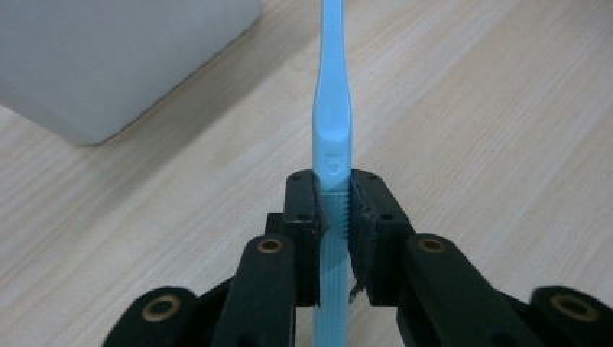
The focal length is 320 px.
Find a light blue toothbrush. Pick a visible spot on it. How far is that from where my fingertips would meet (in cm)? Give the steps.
Where the fingertips would meet: at (333, 194), depth ≈ 11.4 cm
Light blue toothbrush: at (333, 103), depth ≈ 8.6 cm
Forward = object depth - fingertip depth = 8.6 - 11.4 = -2.8 cm
Right of the fingertips ≈ -0.2 cm
Down from the fingertips ≈ -2.7 cm
Straight-line distance = √(forward² + right² + down²) = √((-2.8)² + (-0.2)² + (-2.7)²) = 3.9 cm
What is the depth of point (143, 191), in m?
0.164
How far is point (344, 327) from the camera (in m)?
0.105
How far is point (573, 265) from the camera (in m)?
0.151
